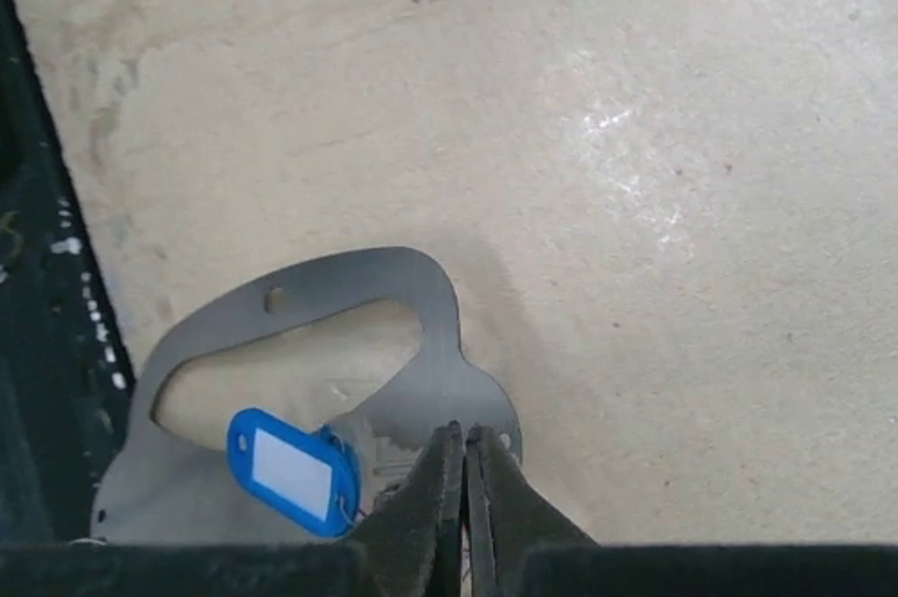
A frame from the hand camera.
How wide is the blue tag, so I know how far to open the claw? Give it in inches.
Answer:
0.9
